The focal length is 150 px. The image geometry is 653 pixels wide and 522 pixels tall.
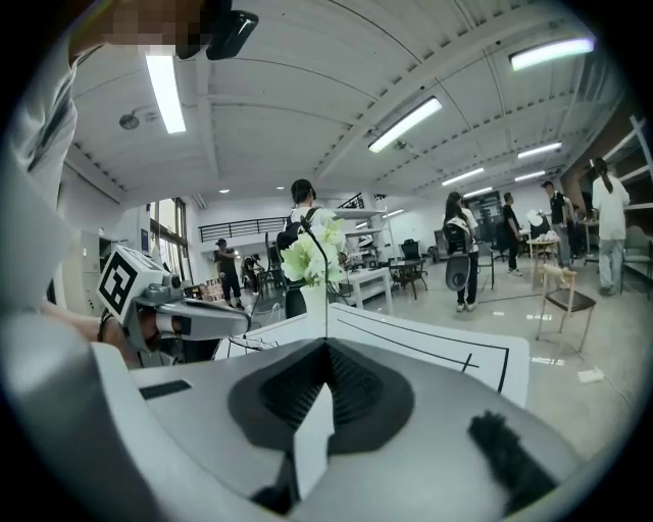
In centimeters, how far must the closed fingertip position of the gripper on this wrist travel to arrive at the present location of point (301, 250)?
18.1

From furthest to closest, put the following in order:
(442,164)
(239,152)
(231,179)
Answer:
(442,164)
(231,179)
(239,152)

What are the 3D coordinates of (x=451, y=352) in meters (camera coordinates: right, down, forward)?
(0.274, 0.204, 0.261)

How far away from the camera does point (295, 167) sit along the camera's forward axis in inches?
106.84

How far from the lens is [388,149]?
2533 mm

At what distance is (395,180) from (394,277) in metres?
2.797

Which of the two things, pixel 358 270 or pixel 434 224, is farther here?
pixel 434 224

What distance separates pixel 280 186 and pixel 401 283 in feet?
11.359

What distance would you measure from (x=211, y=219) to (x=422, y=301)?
678.6 cm

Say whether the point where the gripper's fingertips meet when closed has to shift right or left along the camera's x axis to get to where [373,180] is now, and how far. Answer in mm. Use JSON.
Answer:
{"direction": "right", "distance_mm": 1241}

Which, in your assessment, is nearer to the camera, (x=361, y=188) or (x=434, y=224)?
(x=361, y=188)

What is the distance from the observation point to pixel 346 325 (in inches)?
21.36

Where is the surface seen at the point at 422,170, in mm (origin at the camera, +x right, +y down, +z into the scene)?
(2516, -2454, 3402)

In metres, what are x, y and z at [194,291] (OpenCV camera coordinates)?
(-3.386, 0.738, 3.083)

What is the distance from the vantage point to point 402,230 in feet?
17.139

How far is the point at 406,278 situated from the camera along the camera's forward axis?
2910mm

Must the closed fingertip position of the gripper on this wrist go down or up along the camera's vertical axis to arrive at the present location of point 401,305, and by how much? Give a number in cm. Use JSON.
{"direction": "down", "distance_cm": 71.9}

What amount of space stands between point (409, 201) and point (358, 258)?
349.2 cm

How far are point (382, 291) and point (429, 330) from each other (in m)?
2.932

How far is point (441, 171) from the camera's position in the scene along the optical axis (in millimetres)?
3461

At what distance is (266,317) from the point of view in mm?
2632

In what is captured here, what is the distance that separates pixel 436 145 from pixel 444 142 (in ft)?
0.608

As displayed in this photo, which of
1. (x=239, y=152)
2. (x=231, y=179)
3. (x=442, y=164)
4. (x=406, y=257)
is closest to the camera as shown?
(x=239, y=152)

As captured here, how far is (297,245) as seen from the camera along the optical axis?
0.870 ft

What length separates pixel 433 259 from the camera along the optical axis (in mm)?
4898

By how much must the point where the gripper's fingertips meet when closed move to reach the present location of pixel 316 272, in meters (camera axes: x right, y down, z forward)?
(-0.014, -0.035, 0.144)

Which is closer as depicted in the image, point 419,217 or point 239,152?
point 239,152
